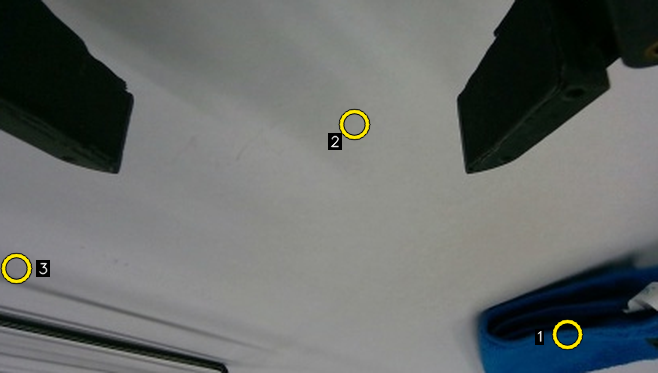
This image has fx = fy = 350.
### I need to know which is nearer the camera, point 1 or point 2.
Point 2.

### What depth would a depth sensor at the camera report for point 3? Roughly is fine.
About 155 mm.

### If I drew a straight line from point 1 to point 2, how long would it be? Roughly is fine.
About 218 mm.

